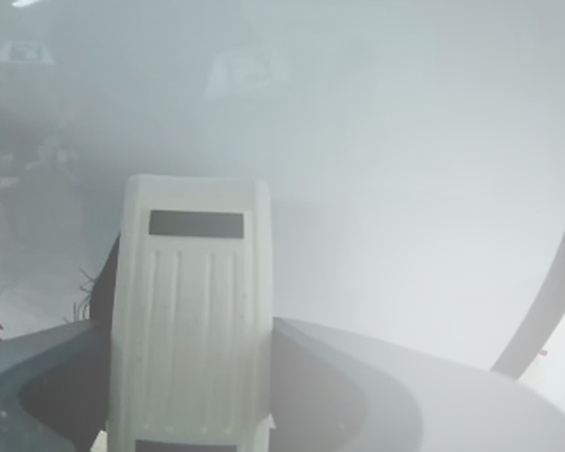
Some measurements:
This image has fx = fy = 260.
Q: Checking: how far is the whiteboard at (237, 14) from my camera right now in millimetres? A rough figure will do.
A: ~108 mm
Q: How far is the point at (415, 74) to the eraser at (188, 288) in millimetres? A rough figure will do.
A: ~146 mm
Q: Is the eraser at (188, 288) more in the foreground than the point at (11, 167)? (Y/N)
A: Y
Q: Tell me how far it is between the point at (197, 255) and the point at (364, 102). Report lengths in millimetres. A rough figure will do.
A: ~112 mm
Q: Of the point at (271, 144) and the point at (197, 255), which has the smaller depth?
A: the point at (197, 255)
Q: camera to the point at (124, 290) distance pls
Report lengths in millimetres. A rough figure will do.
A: ~74 mm
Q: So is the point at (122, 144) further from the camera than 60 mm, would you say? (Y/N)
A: Y
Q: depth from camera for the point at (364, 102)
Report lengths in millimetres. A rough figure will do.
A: ~132 mm
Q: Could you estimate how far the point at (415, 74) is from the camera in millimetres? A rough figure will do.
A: ~127 mm
